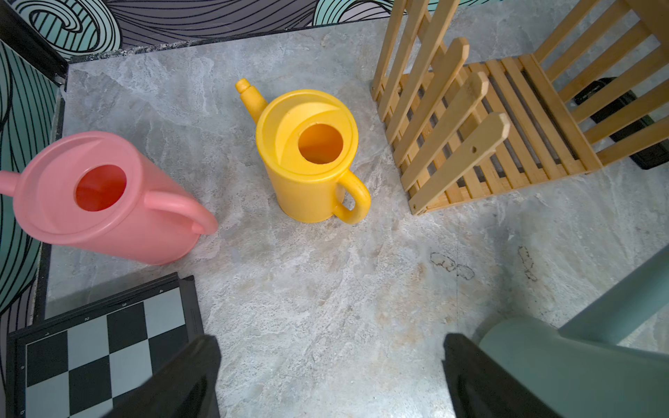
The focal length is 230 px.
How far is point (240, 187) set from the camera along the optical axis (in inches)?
12.57

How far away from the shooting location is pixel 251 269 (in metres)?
0.29

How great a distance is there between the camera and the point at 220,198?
31.3 cm

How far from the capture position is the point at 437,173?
0.25 meters

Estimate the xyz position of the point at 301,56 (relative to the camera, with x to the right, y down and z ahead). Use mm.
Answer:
(-49, -246, 397)

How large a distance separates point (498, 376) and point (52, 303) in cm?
41.9

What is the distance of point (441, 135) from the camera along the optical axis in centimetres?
22.9

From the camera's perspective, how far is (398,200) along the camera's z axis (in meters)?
0.33

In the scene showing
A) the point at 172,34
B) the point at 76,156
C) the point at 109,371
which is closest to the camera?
the point at 76,156

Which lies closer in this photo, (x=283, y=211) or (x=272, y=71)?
(x=283, y=211)

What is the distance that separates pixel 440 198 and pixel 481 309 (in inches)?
5.33

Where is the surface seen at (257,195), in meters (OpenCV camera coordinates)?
(-0.099, -0.021, 0.317)

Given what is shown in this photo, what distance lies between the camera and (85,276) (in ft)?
0.91

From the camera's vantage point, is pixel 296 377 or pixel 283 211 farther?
pixel 283 211

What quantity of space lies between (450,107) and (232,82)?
32.8 centimetres

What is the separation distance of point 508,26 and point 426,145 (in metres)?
0.41

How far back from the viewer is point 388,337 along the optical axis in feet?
0.90
